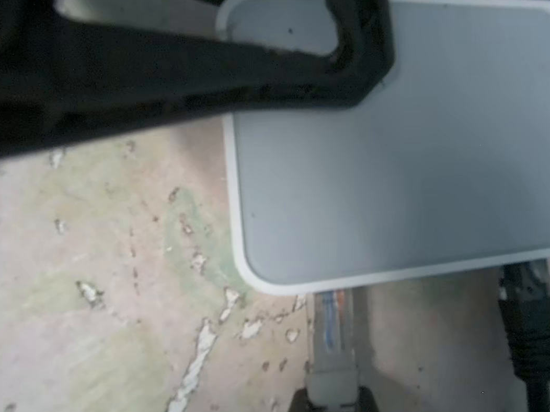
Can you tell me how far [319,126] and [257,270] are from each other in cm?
3.4

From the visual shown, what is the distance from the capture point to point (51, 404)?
0.096m

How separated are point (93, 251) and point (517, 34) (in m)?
0.130

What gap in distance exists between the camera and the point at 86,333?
98 millimetres

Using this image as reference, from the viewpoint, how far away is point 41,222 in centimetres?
10.1

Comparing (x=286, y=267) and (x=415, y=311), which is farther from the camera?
(x=415, y=311)

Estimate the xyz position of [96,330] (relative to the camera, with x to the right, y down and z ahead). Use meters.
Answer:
(-0.044, 0.030, 0.099)

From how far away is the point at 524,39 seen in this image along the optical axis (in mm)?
92

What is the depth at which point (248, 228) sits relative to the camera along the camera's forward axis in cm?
8.1

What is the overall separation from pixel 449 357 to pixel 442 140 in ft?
0.206

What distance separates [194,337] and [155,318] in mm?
11

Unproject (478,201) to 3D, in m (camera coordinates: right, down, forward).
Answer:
(0.054, -0.001, 0.086)

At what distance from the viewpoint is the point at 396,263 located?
0.269ft

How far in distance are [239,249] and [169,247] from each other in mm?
30

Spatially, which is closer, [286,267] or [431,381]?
[286,267]

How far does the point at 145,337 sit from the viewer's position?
0.325 feet

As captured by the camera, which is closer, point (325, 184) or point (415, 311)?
point (325, 184)

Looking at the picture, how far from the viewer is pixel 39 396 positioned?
0.317 feet

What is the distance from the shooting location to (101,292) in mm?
100

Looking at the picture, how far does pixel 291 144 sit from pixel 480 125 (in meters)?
0.052

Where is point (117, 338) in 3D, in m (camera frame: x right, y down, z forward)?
(-0.039, 0.032, 0.099)
